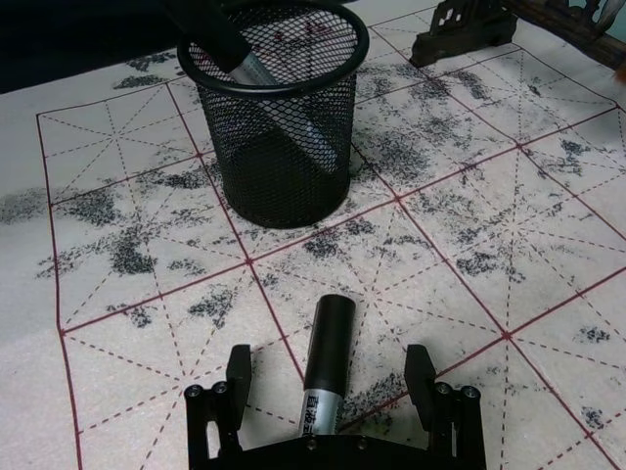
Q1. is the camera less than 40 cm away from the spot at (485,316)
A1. yes

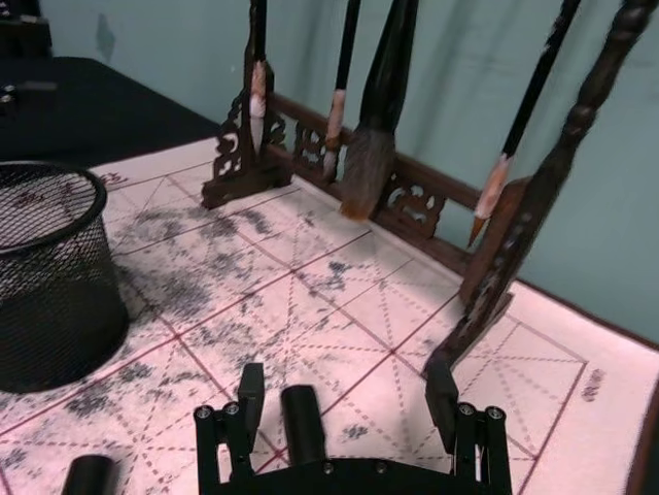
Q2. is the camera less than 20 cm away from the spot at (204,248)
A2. no

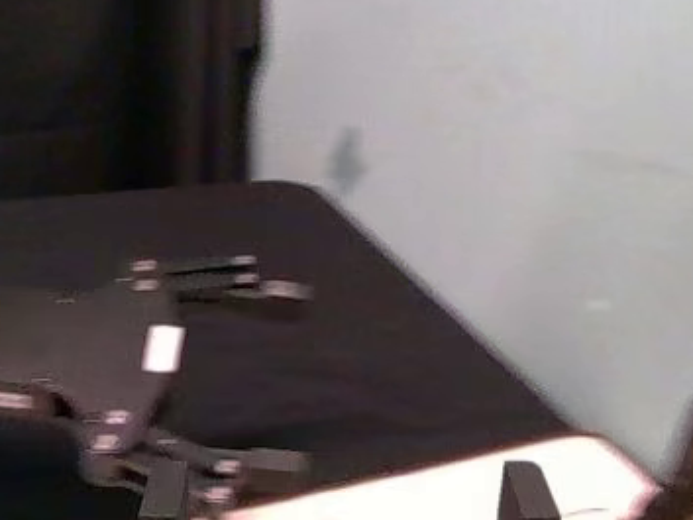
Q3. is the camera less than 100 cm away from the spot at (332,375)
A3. yes

